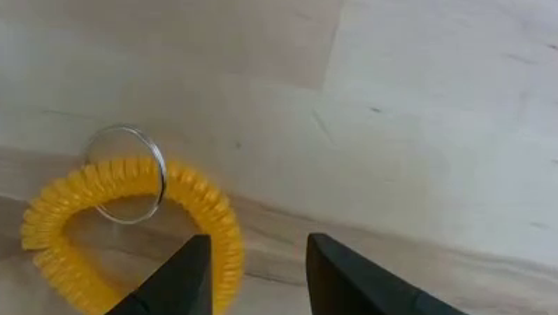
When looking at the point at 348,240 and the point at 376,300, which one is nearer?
the point at 376,300

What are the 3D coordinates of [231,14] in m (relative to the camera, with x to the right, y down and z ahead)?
(-0.012, -0.036, 0.115)

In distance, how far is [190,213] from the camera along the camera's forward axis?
114mm

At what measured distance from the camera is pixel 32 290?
0.12m

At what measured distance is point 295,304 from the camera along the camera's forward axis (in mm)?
125

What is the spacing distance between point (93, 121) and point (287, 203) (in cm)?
5.5

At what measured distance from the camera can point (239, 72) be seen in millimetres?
117

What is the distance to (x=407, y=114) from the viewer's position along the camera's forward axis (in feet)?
0.41

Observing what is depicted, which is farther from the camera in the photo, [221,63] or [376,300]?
[221,63]

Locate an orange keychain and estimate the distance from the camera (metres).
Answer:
(130, 234), 0.115 metres

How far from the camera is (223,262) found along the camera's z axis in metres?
0.11

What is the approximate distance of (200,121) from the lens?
0.384ft

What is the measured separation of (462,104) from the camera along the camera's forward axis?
0.412ft

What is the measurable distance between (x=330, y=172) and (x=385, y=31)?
0.04m

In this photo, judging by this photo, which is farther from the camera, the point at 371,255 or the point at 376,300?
the point at 371,255

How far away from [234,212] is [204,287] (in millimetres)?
40

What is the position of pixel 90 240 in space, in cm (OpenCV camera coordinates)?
(-4.9, 2.2, 11.3)

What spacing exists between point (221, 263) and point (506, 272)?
8.0cm
